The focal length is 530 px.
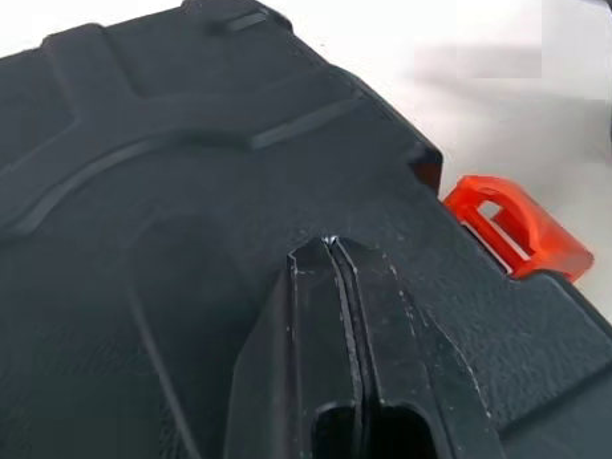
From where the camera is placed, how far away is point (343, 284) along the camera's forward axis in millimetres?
80

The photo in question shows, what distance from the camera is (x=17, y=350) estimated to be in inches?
3.49

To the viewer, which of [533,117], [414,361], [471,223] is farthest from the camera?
[533,117]

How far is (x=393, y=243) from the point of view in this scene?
104mm

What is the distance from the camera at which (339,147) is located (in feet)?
0.395

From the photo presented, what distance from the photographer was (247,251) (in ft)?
0.336

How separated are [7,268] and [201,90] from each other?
6.3 cm

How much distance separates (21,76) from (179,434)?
11.0cm

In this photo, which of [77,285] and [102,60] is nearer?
[77,285]

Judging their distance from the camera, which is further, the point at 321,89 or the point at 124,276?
the point at 321,89

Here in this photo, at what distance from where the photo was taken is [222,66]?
0.457ft

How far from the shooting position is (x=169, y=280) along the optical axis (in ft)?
0.321

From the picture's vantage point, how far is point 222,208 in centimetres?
10.8

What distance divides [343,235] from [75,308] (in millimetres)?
52

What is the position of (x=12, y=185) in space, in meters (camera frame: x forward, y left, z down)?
(0.111, 0.064, -0.010)

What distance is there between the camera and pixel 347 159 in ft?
0.387

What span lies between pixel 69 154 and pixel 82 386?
5.6cm

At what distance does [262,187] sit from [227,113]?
0.085ft

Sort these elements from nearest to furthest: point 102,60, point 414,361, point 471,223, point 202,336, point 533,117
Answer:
1. point 414,361
2. point 202,336
3. point 471,223
4. point 102,60
5. point 533,117

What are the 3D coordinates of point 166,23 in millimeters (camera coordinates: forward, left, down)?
(155, 42, -62)

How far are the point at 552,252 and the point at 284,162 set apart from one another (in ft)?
0.202

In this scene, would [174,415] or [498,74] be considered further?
[498,74]

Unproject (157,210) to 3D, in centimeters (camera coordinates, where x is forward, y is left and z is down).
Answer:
(10.8, 3.1, -0.4)
